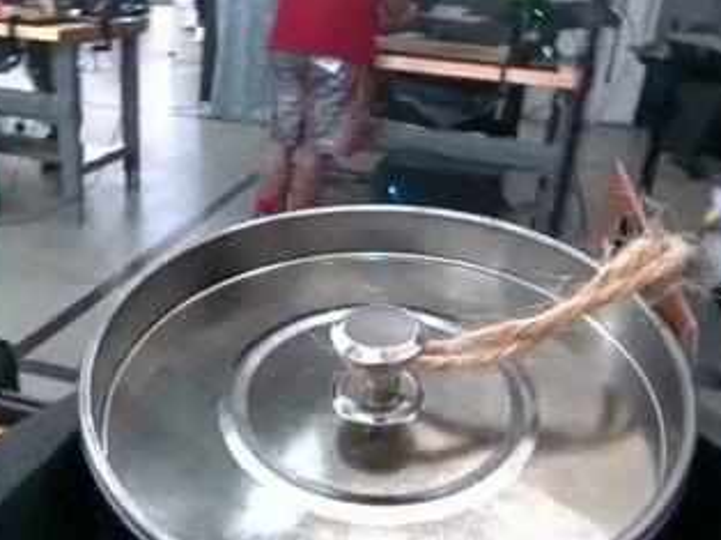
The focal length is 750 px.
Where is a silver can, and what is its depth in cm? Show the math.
Pixel: (389, 520)
Endpoints: (88, 457), (690, 457)
Size in pixels = 690 − 88 = 602 px
Real size ≈ 6.7 cm
Depth = focal length × real size ÷ size in pixels = 750 × 6.7 ÷ 602 = 8.3 cm
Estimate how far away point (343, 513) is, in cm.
8.4
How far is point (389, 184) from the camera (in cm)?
279.1
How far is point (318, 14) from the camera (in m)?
2.408
